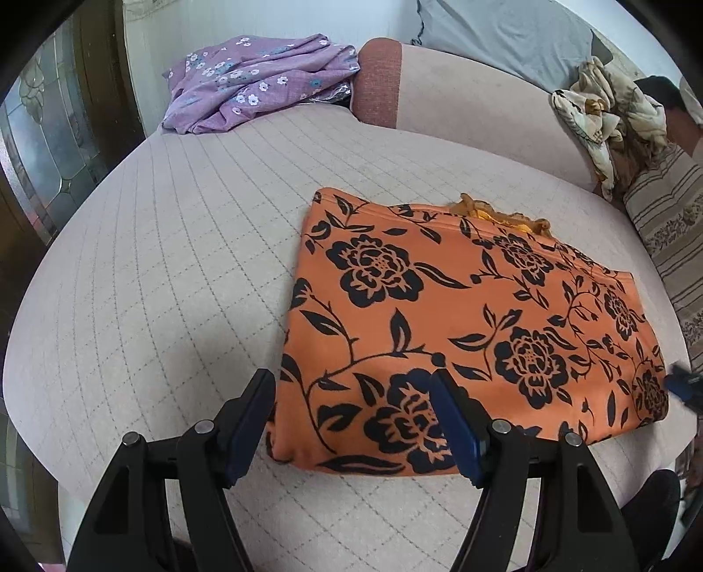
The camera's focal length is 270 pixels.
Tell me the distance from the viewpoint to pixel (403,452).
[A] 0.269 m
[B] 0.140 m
B
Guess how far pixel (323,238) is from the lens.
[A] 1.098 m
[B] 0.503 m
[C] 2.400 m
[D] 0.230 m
D
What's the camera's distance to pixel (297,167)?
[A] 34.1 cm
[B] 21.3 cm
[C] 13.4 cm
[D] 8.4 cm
A
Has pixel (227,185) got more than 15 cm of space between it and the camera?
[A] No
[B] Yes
B
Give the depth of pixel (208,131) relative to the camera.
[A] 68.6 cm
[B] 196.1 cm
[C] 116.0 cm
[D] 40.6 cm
D
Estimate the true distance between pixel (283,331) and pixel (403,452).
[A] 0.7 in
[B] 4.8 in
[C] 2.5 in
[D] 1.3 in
B
